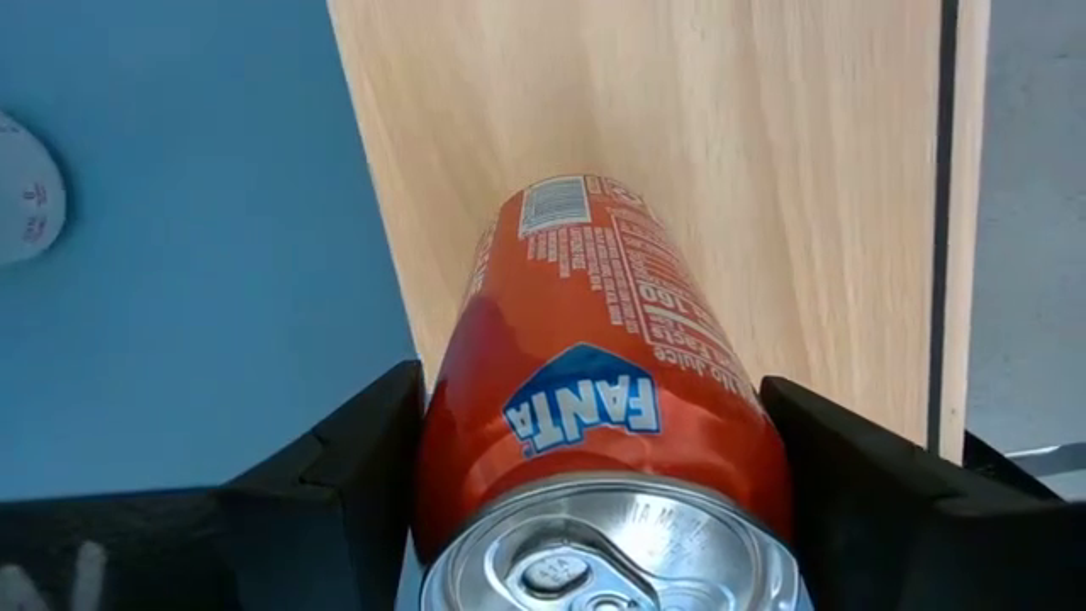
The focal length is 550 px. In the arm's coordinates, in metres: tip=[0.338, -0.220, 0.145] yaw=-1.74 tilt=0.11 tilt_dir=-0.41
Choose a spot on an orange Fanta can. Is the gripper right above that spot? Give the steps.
Orange Fanta can: pixel (594, 374)
Spot straight below the gripper: (604, 401)
Offset right in the picture ≈ -0.006 m
Offset up in the picture ≈ 0.017 m
Picture right, in the arm's axes = (cos(yaw), sin(yaw)) = (cos(-1.74), sin(-1.74)) = (-0.168, -0.986)
Picture up, in the arm's axes = (-sin(yaw), cos(yaw)) = (0.986, -0.168)
Move = offset right × picture right + offset up × picture up = -0.006 × (-0.168, -0.986) + 0.017 × (0.986, -0.168) = (0.018, 0.003) m
Target = tip + move = (0.338, -0.220) + (0.018, 0.003) = (0.356, -0.217) m
Distance to move = √(0.018² + 0.003²) = 0.018 m
Lined up (within 0.02 m)? 0.018 < 0.02, so yes
